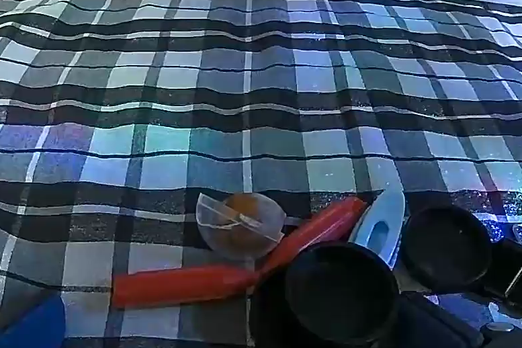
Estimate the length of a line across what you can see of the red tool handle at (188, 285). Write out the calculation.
True span ~ 4.5 cm
Endpoints: (112, 292), (257, 279)
Span in pixels = sqrt((257 - 112)**2 + (292 - 279)**2) = 146 px
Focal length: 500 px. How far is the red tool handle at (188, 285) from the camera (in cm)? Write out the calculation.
Distance from the camera = focal length * true span / span in pixels = 500 * 4.5 / 146 = 15.4 cm
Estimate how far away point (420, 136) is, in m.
0.206
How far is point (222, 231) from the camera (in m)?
0.157
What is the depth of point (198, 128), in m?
0.211
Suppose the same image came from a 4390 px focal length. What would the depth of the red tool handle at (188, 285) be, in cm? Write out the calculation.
Distance from the camera = focal length * true span / span in pixels = 4390 * 4.5 / 146 = 135.3 cm
